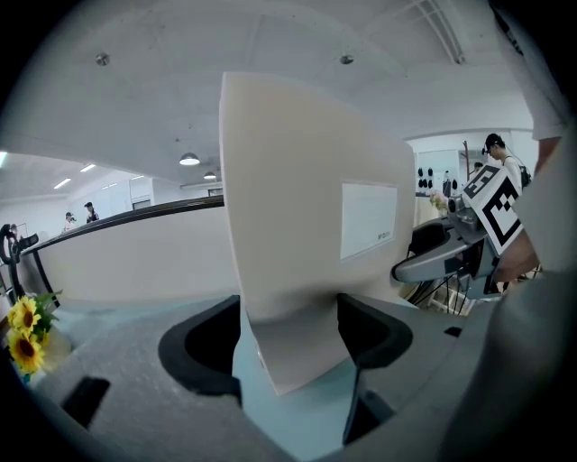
[INFO] camera proximity the point at [188, 193] vs the point at [209, 152]: point at [209, 152]
[INFO] farther from camera (the point at [259, 223] vs the point at [172, 280]): point at [172, 280]
[INFO] closer to camera (the point at [295, 277] vs the point at [167, 288]): point at [295, 277]
